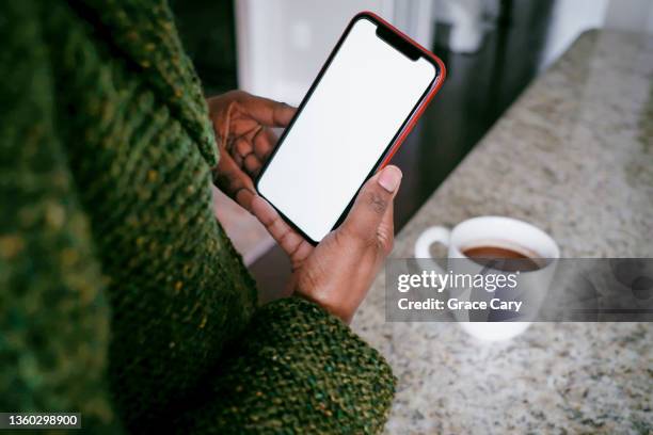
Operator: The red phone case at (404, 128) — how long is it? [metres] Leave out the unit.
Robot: 0.144
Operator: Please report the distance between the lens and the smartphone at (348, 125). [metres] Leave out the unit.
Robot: 0.594
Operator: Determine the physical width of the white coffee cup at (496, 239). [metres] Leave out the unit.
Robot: 0.088
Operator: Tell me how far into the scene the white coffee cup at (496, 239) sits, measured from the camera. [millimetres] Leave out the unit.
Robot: 566
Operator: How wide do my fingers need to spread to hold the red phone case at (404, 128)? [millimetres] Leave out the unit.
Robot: 70
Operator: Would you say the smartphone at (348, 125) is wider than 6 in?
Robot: No
